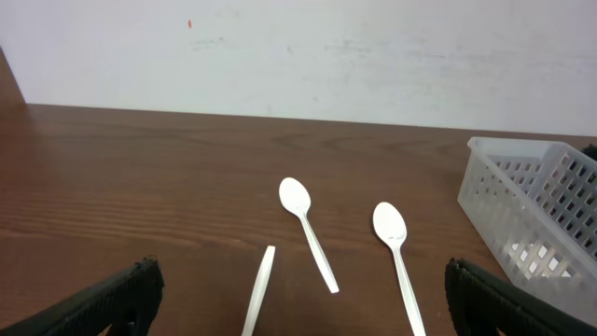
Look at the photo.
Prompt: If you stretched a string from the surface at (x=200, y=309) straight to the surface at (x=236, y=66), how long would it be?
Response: I get 0.427 m.

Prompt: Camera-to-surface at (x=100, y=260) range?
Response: About 0.298 m from the camera.

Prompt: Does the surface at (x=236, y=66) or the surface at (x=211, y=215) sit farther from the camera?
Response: The surface at (x=236, y=66).

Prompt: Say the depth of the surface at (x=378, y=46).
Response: The depth is 0.530 m.

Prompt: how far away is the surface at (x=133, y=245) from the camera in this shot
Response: Roughly 0.317 m from the viewpoint.

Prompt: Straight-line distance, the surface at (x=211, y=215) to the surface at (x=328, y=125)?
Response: approx 0.321 m

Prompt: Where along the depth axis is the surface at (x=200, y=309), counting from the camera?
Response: That's 0.261 m.

